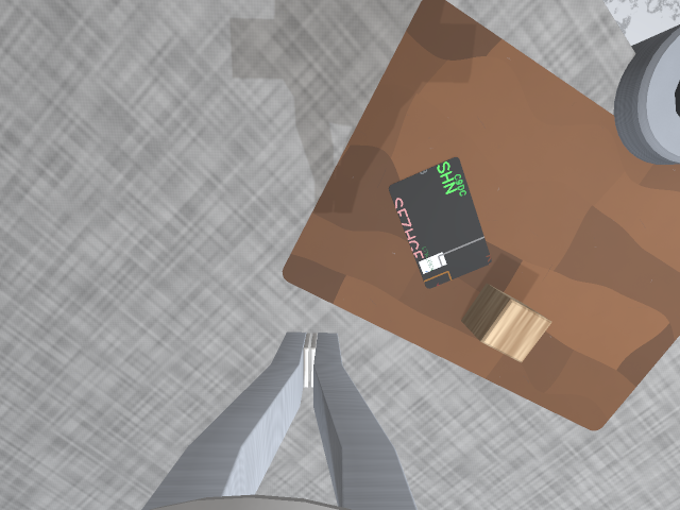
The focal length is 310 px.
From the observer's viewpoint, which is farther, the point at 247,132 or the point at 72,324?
the point at 72,324

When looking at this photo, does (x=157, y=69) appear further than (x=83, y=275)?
No

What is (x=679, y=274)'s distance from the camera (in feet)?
0.82

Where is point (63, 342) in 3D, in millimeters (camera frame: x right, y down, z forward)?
(-217, 69, 245)

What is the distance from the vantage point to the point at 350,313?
0.813 ft

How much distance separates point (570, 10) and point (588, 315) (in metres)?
0.22

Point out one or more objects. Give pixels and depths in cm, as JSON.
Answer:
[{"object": "block", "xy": [505, 323], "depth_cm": 21.4}, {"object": "card", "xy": [441, 222], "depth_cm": 23.2}]

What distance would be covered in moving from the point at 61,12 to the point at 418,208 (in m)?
0.26

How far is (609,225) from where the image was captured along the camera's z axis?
0.24 meters

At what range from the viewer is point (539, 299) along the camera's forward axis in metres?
0.25

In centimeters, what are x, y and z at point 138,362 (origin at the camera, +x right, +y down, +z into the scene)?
(-16.2, 8.7, 25.1)

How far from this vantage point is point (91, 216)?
0.733 ft

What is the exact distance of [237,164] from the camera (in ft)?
0.72

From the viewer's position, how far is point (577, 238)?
9.41 inches

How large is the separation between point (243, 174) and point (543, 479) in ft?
1.25

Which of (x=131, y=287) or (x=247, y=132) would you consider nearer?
(x=247, y=132)

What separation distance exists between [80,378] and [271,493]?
7.56 inches

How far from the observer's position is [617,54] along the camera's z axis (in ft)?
0.69
